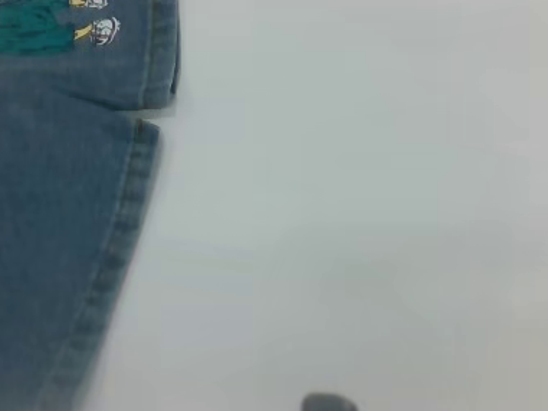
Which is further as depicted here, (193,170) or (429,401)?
(193,170)

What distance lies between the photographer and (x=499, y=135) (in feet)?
1.715

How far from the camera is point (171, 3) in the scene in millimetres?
595

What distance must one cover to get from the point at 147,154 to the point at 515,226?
215 millimetres

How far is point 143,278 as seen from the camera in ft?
1.552

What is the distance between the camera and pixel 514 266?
47.2 centimetres

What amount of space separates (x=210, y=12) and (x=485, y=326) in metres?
0.279

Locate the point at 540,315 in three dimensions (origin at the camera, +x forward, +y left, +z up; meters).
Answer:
(0.456, -0.136, -0.057)

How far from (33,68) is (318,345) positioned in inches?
10.46

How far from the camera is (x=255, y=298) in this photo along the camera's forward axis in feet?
1.524

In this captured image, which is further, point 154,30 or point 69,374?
point 154,30

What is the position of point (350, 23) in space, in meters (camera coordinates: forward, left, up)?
(0.578, -0.050, 0.119)

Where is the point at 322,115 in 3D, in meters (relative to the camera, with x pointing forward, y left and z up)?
(0.535, -0.030, 0.055)

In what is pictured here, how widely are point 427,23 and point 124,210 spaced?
23.5cm

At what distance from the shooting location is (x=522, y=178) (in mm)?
505

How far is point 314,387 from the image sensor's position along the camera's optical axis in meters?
0.435

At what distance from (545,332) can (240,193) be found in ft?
0.593

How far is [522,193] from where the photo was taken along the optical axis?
49.9 cm

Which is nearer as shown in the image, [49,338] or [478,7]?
[49,338]

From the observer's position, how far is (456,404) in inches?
16.92

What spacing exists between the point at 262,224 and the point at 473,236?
11.6 cm
